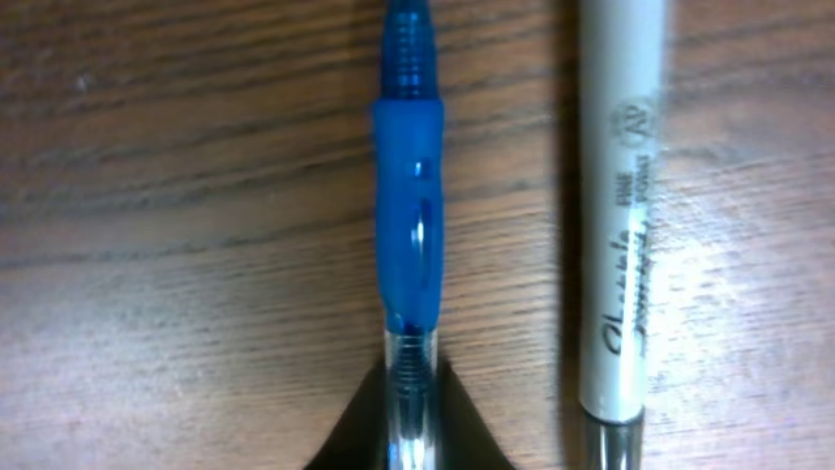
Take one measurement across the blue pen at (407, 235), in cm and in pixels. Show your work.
Actual span ≈ 1.2 cm
Opposite edges: (376, 235), (442, 235)
Span in the image = 442 - 376 = 66 px
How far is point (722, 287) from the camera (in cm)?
8.5
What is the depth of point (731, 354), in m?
0.092
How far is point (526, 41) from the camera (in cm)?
6.8
